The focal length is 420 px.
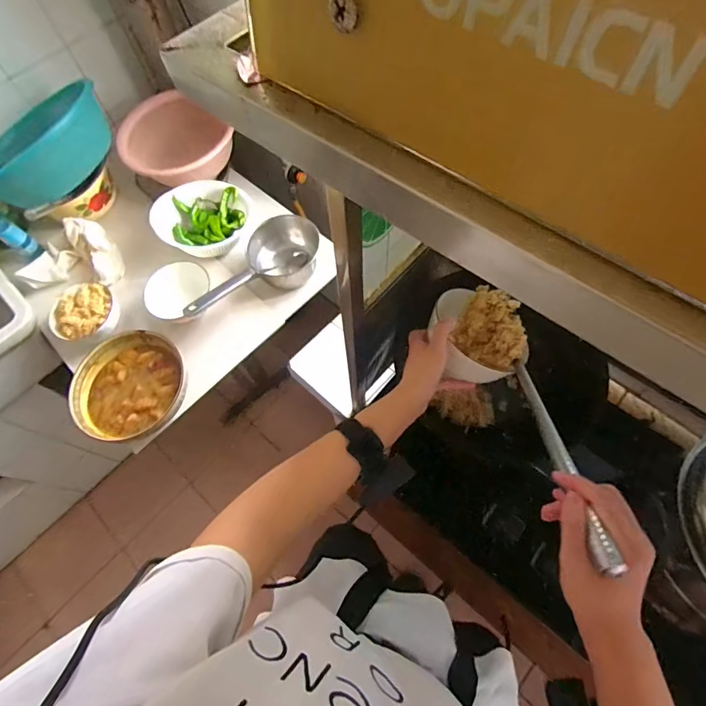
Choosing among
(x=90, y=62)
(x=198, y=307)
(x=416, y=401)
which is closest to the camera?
(x=416, y=401)

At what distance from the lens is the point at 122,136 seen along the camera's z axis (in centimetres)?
96.8

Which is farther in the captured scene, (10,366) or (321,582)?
(10,366)

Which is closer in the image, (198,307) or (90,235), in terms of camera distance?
(198,307)

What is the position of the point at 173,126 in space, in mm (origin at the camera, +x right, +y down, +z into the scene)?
(-452, -573, 1060)

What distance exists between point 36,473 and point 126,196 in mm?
840

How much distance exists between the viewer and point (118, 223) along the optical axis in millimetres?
1051

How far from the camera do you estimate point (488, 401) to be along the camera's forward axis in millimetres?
720

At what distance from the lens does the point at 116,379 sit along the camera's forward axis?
0.839 m

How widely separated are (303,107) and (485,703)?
53.6cm

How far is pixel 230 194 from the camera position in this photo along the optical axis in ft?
3.137

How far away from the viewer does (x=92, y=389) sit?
0.825m

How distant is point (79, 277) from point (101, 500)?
0.839 meters

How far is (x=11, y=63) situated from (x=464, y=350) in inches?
45.72

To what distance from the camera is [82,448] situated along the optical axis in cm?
129.8

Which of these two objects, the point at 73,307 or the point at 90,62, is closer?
the point at 73,307

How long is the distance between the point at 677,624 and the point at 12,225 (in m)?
1.441

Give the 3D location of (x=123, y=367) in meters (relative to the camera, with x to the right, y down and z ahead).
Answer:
(-0.460, 0.029, 0.843)

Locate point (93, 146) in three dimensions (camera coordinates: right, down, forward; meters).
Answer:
(-0.543, -0.432, 0.879)

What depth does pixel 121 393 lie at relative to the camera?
82.9 cm

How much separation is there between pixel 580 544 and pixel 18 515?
1.525 m

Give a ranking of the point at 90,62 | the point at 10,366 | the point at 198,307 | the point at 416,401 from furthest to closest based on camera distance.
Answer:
the point at 90,62
the point at 10,366
the point at 198,307
the point at 416,401

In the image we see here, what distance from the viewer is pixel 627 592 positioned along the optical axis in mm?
333
